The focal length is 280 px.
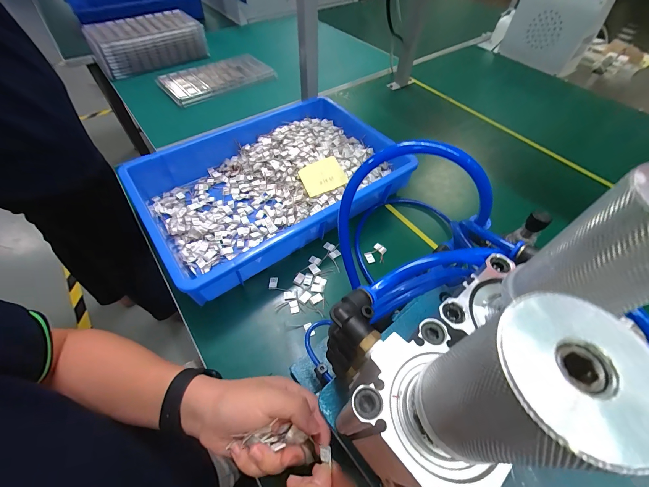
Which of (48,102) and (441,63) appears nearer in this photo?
(48,102)

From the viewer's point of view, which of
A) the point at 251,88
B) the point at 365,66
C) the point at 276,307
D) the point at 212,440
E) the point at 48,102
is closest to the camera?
the point at 212,440

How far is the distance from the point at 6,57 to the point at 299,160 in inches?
20.10

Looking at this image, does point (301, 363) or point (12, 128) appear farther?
point (12, 128)

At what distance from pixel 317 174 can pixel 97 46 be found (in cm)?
74.3

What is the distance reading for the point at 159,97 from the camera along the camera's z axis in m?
0.829

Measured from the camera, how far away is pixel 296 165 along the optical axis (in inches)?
20.97

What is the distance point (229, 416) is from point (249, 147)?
18.60 inches

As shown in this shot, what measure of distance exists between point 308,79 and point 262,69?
17.0 centimetres

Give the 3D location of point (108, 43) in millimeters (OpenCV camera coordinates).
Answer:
(-570, -527, 740)

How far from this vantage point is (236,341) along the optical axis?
0.384 metres

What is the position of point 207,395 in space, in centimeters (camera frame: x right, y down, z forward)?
(-11.6, 15.0, 27.8)

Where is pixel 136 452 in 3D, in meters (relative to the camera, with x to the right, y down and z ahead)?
(-0.205, 0.229, 0.308)

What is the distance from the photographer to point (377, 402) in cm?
10.6

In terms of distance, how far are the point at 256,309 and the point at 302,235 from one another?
128mm

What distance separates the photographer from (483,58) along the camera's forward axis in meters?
1.004

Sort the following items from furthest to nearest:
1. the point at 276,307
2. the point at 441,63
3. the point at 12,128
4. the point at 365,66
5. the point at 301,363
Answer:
the point at 365,66, the point at 441,63, the point at 12,128, the point at 276,307, the point at 301,363

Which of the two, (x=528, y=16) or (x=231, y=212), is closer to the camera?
(x=231, y=212)

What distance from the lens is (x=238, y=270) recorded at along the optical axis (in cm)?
37.5

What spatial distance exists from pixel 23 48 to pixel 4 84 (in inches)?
3.36

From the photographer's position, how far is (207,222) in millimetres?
487

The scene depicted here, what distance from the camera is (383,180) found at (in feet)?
1.534

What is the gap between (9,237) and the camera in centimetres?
119.5
